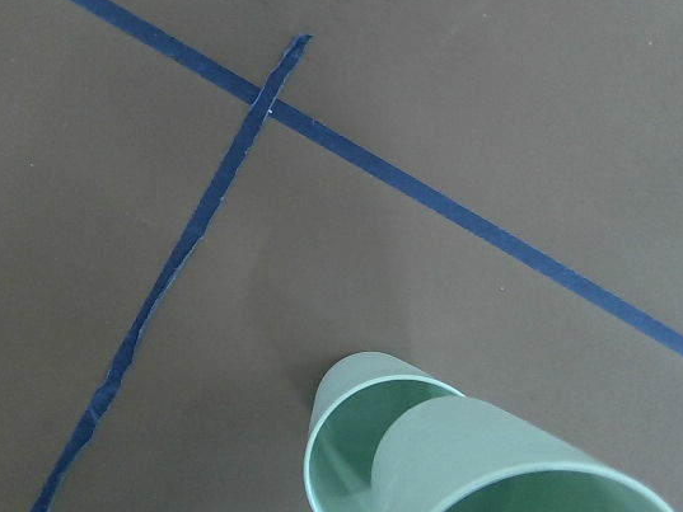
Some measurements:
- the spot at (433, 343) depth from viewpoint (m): 0.312
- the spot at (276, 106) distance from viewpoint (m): 0.293
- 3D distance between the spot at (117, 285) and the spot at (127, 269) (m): 0.009
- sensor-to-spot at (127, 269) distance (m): 0.291
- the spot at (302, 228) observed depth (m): 0.299
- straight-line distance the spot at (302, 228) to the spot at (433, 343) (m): 0.092
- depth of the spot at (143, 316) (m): 0.293
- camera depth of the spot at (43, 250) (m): 0.286
